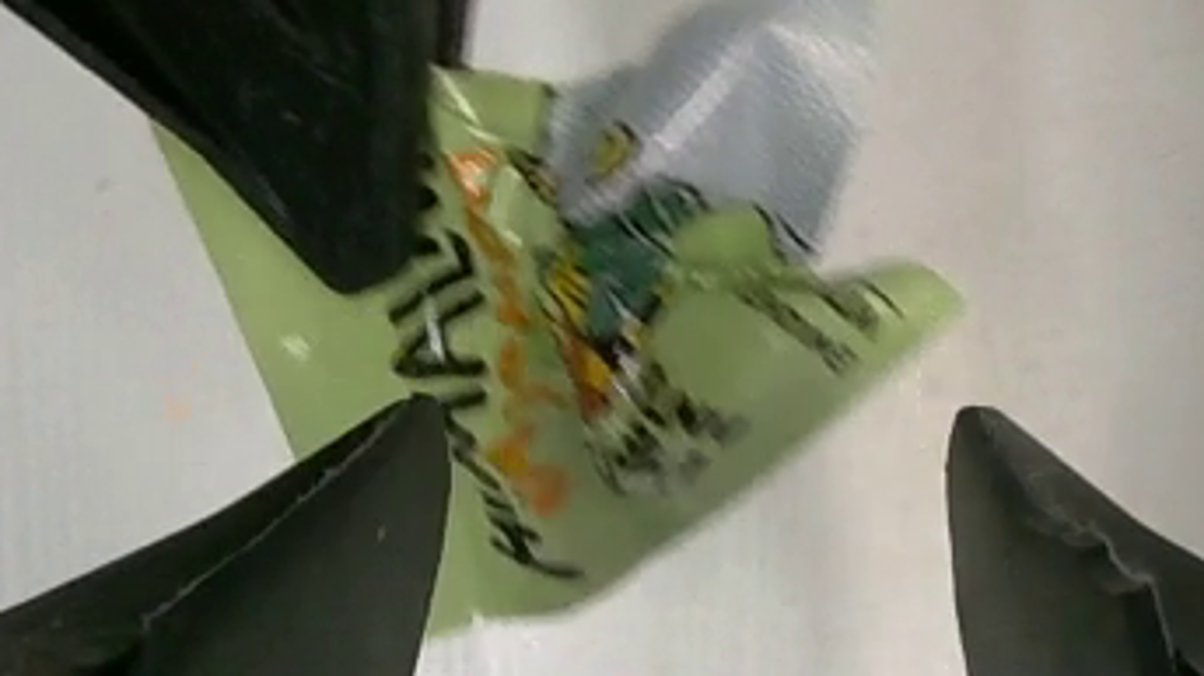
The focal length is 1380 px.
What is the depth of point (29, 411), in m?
0.326
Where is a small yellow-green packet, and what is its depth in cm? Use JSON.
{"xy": [624, 327], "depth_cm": 17.5}
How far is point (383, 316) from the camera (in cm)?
18.6
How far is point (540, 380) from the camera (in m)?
0.181
